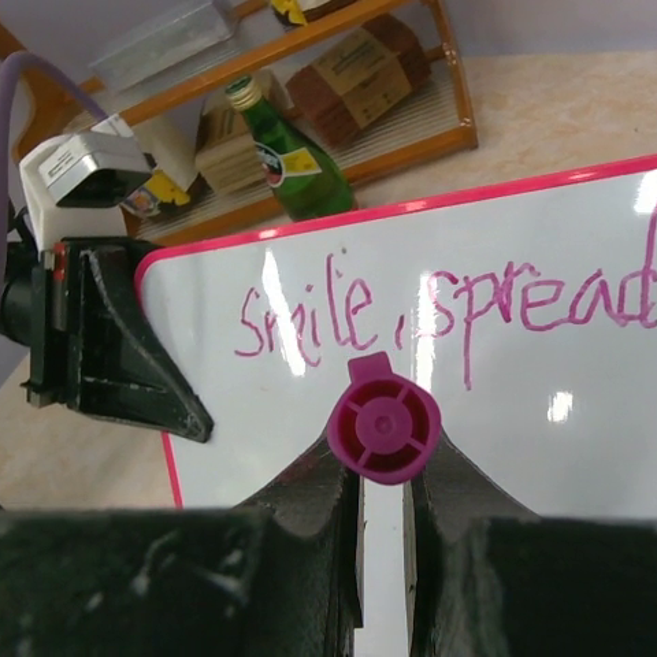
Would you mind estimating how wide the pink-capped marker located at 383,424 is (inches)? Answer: Somewhere near 0.7 in.
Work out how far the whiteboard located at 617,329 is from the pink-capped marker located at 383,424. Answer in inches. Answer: It comes to 6.3 in.
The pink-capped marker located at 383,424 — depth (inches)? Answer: I'd estimate 3.5 in.
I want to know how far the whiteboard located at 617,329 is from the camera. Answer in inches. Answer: Approximately 8.6 in.
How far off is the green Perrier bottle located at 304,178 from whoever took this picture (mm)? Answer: 486 mm.
